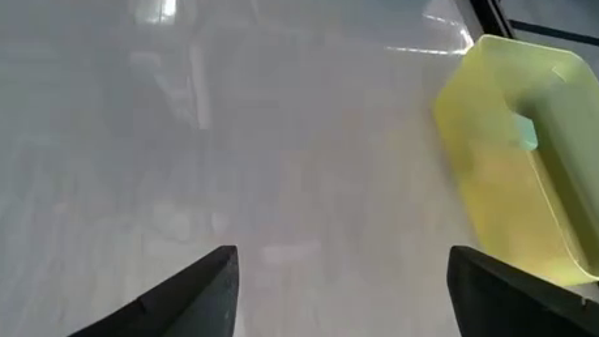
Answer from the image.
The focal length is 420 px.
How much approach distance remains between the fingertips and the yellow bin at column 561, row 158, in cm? 26.0cm
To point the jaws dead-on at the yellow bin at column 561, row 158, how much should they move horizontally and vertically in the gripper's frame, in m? Right: 0.220m; down: 0.043m
